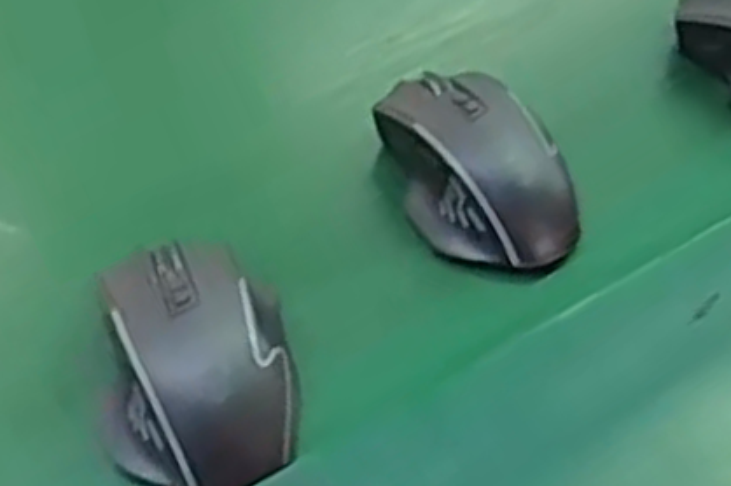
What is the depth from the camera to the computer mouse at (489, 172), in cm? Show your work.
Edges: (375, 105), (575, 250)
True span parallel to the image plane ≈ 11.1 cm
Span in the image = √((575 - 375)² + (250 - 105)²) = 247 px
Focal length ≈ 1230 px
Distance = focal length · true span / span in the image = 1230 · 11.1 / 247 = 55.3 cm
